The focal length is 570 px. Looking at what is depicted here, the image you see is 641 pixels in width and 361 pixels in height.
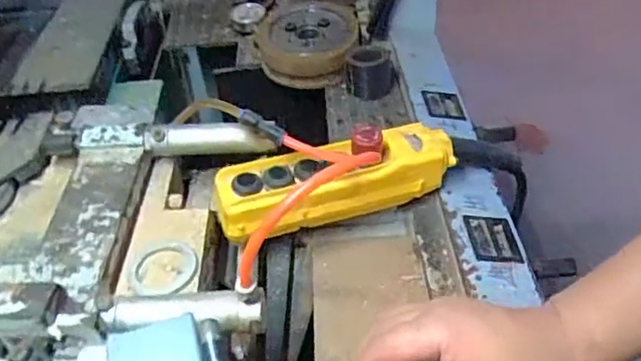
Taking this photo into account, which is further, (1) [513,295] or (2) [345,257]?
(2) [345,257]

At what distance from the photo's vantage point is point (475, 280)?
501 mm

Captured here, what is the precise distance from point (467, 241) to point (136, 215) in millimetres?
304

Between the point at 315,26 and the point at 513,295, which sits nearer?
the point at 513,295

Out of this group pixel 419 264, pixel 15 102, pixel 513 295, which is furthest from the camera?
pixel 15 102

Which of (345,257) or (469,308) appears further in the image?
(345,257)

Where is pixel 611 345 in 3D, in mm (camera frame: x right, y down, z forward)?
(169, 96, 329)

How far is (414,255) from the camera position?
56.0 centimetres

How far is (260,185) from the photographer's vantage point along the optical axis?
524 mm

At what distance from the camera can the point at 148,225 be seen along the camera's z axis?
50.7 cm

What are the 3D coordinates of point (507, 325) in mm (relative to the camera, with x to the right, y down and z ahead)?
(114, 88, 343)

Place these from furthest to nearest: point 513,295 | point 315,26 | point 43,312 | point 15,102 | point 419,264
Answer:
point 315,26, point 15,102, point 419,264, point 513,295, point 43,312

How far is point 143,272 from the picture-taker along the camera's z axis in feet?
1.550

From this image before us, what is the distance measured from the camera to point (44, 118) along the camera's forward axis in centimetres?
58.7

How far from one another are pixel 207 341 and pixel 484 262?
0.956 feet

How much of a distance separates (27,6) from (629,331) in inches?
34.03

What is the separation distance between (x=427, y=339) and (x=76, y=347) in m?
0.229

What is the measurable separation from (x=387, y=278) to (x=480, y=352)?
0.221 meters

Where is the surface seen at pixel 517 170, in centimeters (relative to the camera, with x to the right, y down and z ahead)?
(21.9, -1.2, 63.1)

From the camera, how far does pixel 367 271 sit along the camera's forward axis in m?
0.562

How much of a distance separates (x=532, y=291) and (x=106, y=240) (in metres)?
0.369

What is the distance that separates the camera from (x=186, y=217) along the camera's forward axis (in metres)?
0.522

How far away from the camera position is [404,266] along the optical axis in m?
0.559
